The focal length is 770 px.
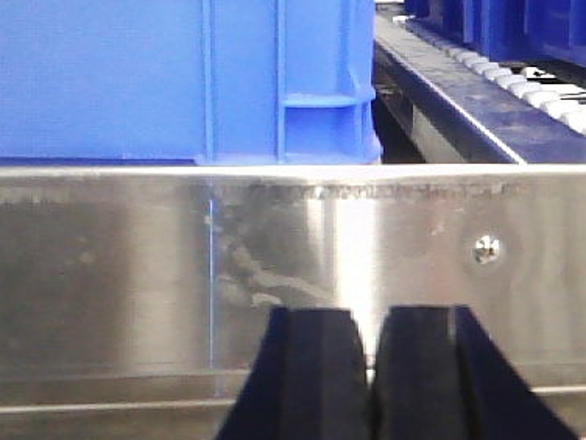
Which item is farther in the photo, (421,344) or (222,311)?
(222,311)

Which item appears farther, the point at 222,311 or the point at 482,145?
the point at 482,145

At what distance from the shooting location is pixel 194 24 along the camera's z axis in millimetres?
276

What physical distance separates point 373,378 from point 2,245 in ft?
0.58

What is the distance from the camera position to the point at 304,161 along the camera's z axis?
0.29m

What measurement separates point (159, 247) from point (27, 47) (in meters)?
0.09

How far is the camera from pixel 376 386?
9.5cm

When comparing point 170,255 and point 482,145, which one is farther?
point 482,145

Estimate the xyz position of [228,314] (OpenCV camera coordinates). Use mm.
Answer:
(-20, 29, 250)

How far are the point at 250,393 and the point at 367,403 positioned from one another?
1.4 centimetres

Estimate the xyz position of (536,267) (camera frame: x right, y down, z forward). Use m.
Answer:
(0.078, 0.015, 0.242)

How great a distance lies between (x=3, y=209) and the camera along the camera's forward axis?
0.24 metres

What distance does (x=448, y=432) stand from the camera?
87mm

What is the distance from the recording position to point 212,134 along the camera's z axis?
0.29 metres

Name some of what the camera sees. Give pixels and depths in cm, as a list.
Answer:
- roller track [550, 105]: 41.2 cm

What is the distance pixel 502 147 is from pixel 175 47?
142 mm

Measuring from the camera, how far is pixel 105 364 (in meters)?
0.25

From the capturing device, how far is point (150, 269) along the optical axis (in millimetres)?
247
